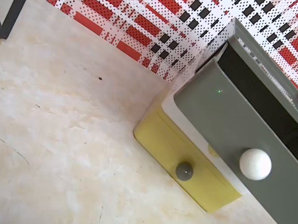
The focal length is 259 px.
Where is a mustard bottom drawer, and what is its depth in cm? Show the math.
Pixel: (208, 187)
Opposite edges: (143, 117), (223, 205)
Span in pixels = sqrt((223 - 143)^2 + (205 - 117)^2) = 119 px
Physical span: about 19.8 cm
Distance from the camera = focal length * physical span / span in pixels = 259 * 19.8 / 119 = 43.1 cm
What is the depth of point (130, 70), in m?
0.568
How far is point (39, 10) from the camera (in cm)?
46.4
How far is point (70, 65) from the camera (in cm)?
43.7
